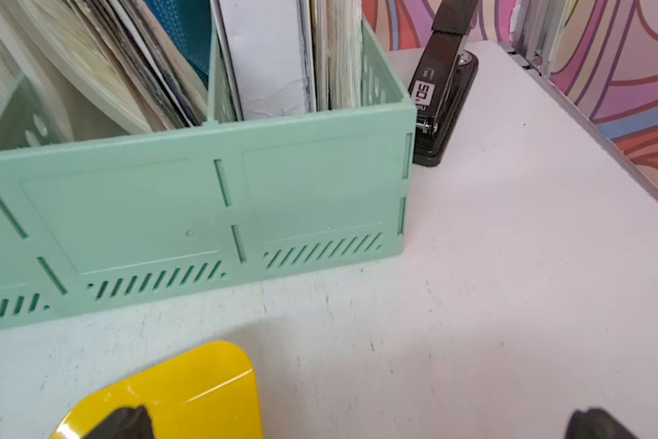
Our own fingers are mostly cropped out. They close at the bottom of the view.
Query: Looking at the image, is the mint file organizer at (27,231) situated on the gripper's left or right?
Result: left
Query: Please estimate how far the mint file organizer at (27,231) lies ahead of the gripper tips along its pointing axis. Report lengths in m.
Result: about 0.093 metres
